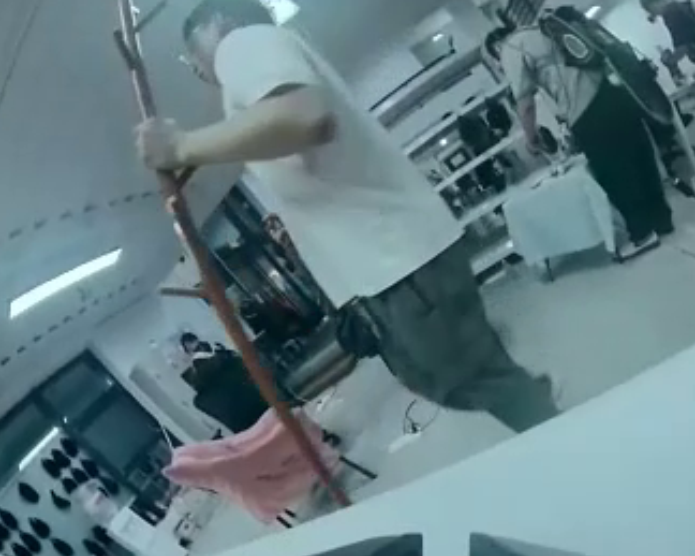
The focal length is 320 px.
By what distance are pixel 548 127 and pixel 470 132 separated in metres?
0.655

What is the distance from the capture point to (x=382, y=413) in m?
2.164

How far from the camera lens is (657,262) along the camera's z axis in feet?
4.328

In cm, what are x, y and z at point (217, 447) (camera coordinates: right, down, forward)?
(-82.7, 94.3, 178.4)

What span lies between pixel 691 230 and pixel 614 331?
3.207 feet

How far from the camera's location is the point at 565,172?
5.419 feet

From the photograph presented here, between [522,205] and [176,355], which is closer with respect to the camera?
[522,205]

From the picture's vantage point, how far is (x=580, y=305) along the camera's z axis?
1538 mm

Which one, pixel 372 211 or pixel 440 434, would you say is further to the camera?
pixel 440 434

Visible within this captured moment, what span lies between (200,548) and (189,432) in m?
1.584

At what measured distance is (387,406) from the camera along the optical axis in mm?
2193

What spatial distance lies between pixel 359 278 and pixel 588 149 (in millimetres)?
1661

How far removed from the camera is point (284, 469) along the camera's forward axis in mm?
1442

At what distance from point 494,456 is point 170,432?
16.352ft

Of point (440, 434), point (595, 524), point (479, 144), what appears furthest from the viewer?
point (479, 144)

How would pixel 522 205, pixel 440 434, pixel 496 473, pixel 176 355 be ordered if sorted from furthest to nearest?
pixel 176 355, pixel 522 205, pixel 440 434, pixel 496 473

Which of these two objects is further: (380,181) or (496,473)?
(380,181)

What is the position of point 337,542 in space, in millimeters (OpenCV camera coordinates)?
(-22, 221, 223)

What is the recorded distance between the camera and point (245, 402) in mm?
2407

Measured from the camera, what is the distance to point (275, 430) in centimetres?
151.7

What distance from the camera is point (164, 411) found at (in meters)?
3.929

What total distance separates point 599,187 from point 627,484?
6.396 feet

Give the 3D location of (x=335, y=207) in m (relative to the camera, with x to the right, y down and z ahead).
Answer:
(-0.026, -0.147, 0.713)
